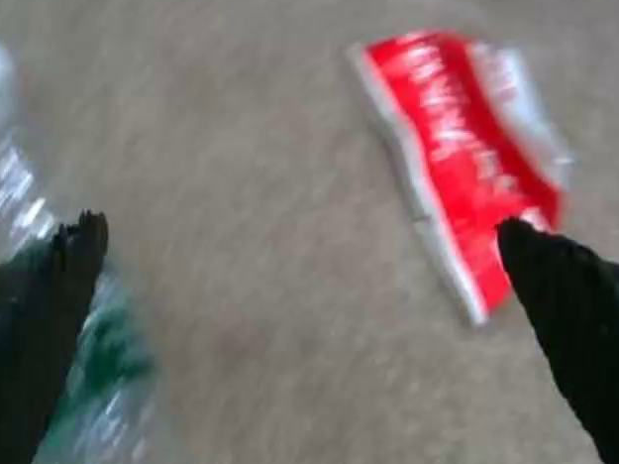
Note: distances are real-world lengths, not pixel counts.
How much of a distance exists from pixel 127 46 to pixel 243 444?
0.637 feet

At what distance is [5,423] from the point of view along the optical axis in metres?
0.07

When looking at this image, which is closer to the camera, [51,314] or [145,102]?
[51,314]

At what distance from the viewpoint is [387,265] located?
1.056 ft

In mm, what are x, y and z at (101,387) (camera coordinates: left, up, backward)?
(80, -45, -178)

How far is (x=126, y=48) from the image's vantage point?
0.961 ft

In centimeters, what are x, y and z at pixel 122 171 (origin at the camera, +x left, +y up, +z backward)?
(10.8, 2.6, -26.8)

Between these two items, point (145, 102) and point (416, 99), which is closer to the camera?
point (145, 102)

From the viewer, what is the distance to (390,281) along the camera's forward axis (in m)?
0.32

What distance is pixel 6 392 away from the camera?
76 mm

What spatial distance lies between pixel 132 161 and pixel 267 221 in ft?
0.28

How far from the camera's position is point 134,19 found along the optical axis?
0.30 metres

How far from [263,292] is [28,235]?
0.13 m

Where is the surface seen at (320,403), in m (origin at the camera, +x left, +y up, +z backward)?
(-0.005, -0.073, -0.274)

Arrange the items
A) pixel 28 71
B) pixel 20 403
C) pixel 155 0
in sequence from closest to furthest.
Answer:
1. pixel 20 403
2. pixel 28 71
3. pixel 155 0

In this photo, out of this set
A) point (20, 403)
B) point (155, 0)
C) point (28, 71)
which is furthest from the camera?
point (155, 0)

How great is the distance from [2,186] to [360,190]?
215mm

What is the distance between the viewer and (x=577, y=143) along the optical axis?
444 mm

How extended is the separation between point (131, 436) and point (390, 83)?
245mm

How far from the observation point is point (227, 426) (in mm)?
249

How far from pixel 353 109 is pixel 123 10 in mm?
165

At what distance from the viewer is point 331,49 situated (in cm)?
36.2

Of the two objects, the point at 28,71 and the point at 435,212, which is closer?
the point at 28,71
